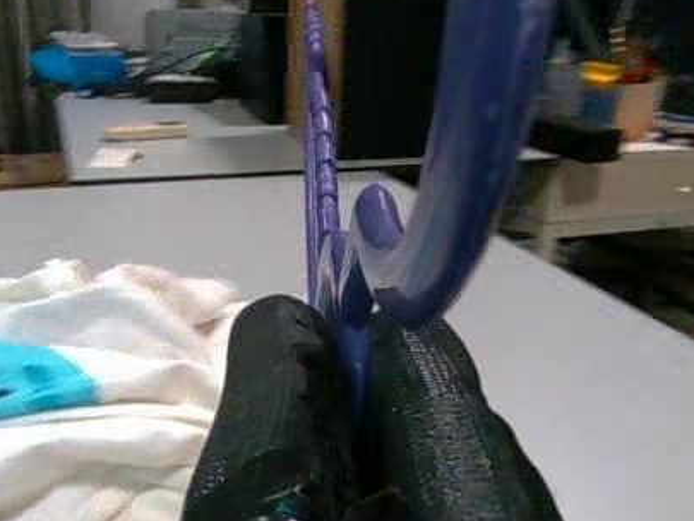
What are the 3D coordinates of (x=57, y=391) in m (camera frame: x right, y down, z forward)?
(-0.110, 0.050, 0.253)

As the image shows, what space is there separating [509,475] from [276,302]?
0.111 ft

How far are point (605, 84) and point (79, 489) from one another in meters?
1.039

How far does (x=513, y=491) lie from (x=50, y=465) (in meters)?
0.227

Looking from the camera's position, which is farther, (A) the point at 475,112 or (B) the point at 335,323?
(B) the point at 335,323

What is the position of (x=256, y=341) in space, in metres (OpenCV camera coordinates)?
(-0.010, 0.009, 0.076)

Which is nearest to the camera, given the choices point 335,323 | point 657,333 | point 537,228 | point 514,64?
point 514,64

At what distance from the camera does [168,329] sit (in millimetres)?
308

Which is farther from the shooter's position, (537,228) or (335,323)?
(537,228)

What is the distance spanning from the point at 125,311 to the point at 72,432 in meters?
0.079

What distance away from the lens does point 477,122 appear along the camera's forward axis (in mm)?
53

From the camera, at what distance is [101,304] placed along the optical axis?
0.310 metres

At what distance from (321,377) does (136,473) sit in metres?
0.214

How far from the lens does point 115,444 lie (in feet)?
0.800

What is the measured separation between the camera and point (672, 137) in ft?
3.827

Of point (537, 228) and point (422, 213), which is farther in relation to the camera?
point (537, 228)

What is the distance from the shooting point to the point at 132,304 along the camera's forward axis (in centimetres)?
31.3

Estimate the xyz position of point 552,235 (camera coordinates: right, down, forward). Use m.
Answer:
(0.319, -0.037, 1.105)

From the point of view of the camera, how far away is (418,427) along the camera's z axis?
0.215 ft

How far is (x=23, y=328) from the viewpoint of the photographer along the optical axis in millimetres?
297

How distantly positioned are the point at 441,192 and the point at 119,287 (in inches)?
11.18

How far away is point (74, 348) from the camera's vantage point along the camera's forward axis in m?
0.284

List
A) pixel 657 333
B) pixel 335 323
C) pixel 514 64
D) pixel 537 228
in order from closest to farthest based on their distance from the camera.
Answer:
pixel 514 64
pixel 335 323
pixel 657 333
pixel 537 228
